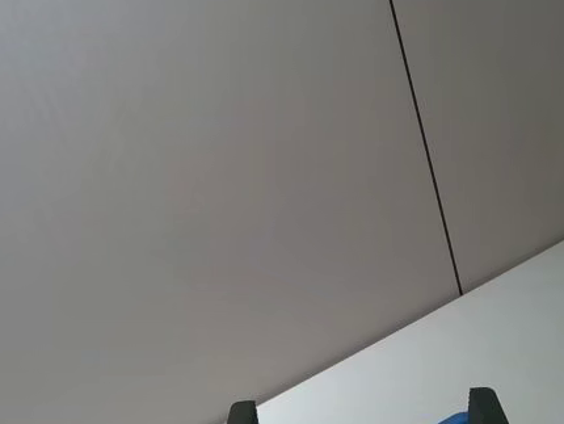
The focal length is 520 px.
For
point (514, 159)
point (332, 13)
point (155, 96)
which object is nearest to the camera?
point (155, 96)

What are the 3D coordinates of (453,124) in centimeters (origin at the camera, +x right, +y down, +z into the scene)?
(19.9, -10.2, 58.9)

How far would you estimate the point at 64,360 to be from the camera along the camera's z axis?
46.5 centimetres

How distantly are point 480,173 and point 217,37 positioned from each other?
0.342 meters

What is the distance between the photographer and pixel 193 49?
48.5cm

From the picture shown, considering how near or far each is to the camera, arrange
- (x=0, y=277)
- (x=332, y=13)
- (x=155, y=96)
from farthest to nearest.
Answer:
(x=332, y=13), (x=155, y=96), (x=0, y=277)

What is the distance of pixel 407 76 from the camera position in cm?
56.4

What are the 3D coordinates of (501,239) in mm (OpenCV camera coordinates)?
(280, 35, 634)

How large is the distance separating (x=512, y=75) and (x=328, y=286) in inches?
13.34

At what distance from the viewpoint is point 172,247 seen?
493 millimetres

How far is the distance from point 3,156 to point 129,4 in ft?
0.538

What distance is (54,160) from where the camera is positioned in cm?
45.3

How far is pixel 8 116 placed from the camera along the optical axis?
1.442 feet

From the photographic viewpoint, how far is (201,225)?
50.1 cm

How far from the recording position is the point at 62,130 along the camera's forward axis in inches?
17.87

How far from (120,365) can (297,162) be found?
0.256m

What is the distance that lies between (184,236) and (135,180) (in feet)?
0.219

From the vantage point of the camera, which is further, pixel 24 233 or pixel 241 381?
pixel 241 381

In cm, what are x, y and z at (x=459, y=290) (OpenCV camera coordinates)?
(22.0, 9.8, 62.0)

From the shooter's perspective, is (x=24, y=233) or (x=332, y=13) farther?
(x=332, y=13)

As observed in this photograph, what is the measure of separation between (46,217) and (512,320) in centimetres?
46.6

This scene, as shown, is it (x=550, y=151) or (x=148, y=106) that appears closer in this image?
(x=148, y=106)

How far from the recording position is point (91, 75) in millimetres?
458
